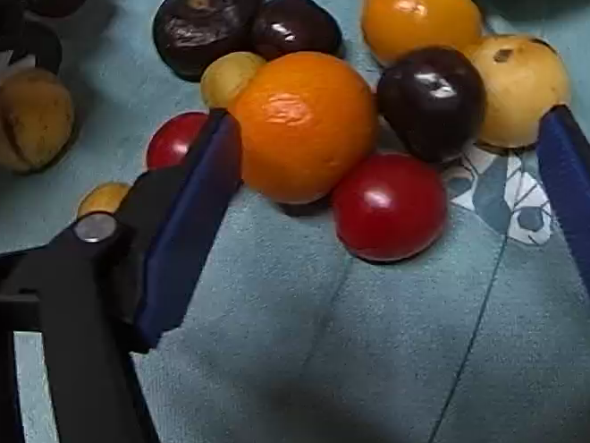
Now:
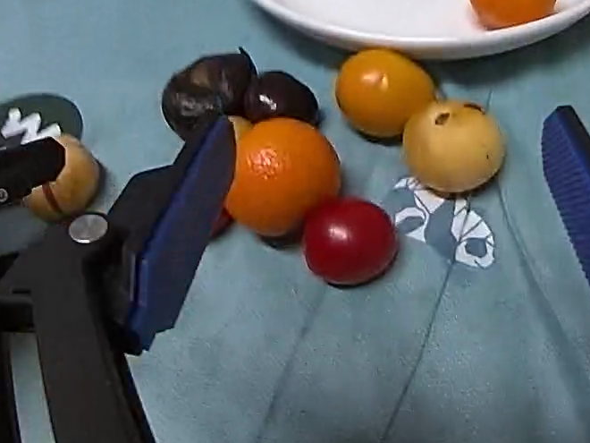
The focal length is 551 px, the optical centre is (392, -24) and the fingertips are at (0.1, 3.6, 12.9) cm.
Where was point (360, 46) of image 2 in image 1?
out of view
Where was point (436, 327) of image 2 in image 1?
[487, 317]
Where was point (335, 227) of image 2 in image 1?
[374, 193]
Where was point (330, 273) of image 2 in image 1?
[366, 248]
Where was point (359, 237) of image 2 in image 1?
[402, 205]
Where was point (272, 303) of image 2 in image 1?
[287, 286]
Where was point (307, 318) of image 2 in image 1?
[329, 304]
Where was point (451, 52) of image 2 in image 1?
out of view
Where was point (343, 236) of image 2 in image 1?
[384, 204]
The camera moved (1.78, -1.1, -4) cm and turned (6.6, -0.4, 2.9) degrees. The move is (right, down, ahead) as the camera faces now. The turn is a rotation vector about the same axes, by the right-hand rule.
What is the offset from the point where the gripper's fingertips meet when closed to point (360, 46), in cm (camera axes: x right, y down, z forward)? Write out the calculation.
Match in image 1: out of view, so can't triangulate
Depth by eye ~ 24.2 cm
Right of the camera = (x - centre x) * depth / focal length = (360 - 392) * 24.2 / 551 = -1.4 cm
Down from the camera = (y - centre y) * depth / focal length = (46 - (-24)) * 24.2 / 551 = 3.1 cm
Offset = (right, down, depth) - fingertips = (-1.4, 3.1, 24.2) - (0.1, 3.6, 12.9) = (-1.5, -0.5, 11.3) cm
Would closing now pinch that exact spot? no
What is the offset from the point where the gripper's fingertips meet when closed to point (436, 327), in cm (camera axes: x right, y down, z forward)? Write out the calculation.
Match in image 1: (487, 317)
Lens distortion: too large to triangulate
Depth by eye ~ 15.8 cm
Right of the camera ~ 1.5 cm
Down from the camera ~ 11.9 cm
Offset = (right, down, depth) - fingertips = (1.5, 11.9, 15.8) - (0.1, 3.6, 12.9) = (1.4, 8.3, 2.9) cm
Would closing now pinch that exact spot? no
